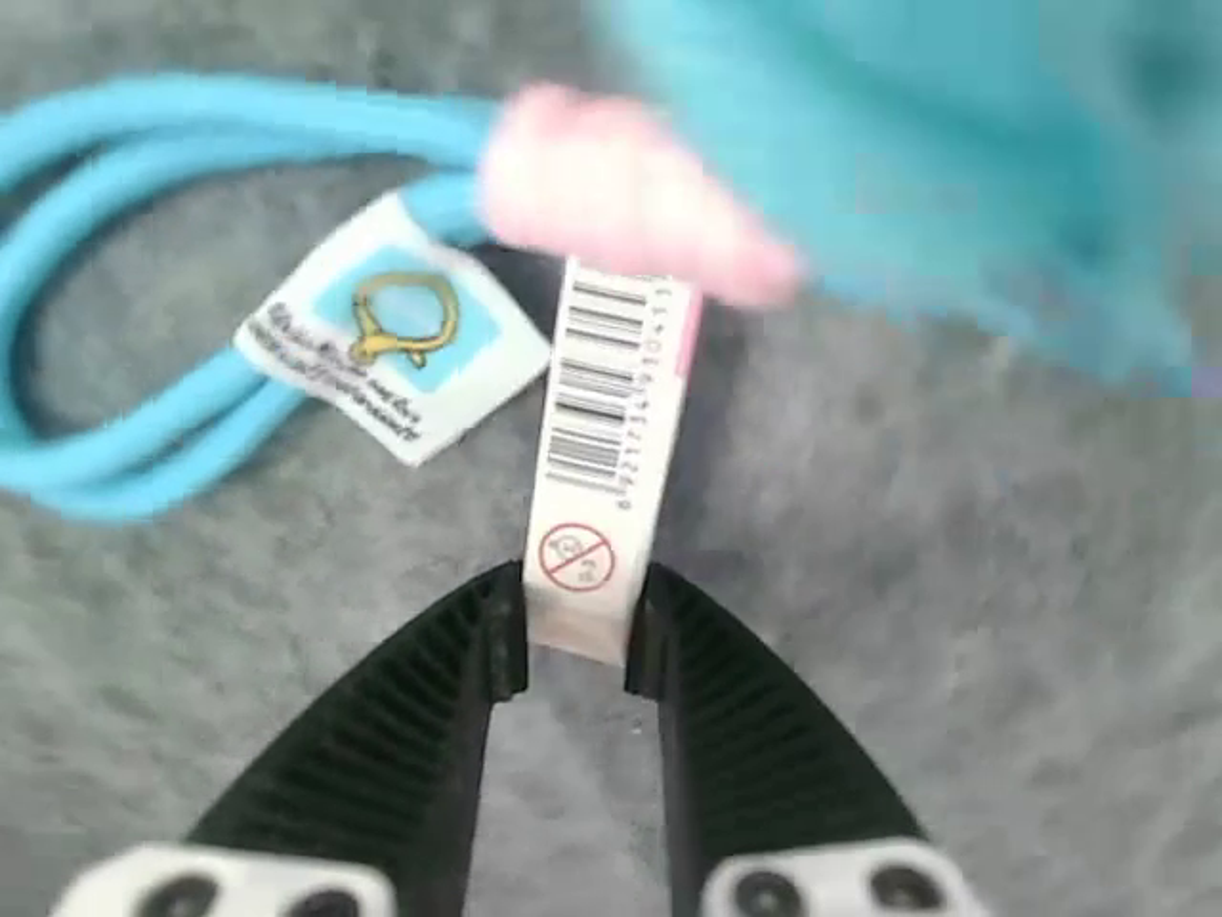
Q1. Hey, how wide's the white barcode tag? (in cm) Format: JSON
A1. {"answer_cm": 1.7}

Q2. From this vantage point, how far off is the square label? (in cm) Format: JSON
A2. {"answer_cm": 10.6}

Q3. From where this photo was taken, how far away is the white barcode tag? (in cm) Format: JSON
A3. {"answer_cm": 10.8}

